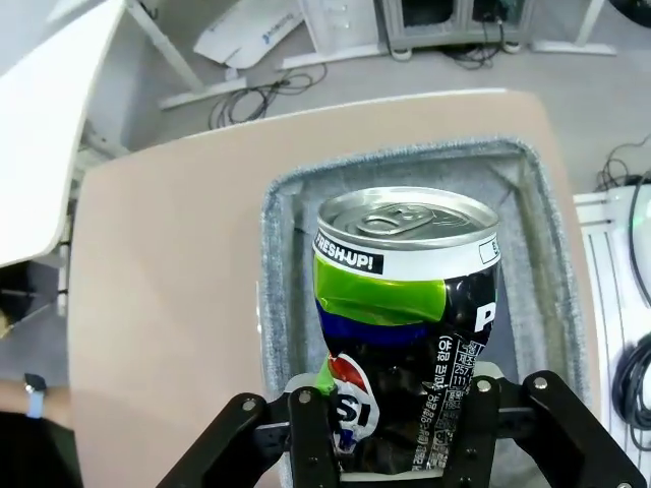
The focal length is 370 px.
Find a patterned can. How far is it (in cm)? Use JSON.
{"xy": [408, 256], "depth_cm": 9.1}
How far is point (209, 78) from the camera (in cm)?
158.2
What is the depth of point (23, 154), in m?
0.511
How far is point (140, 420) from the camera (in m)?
0.335
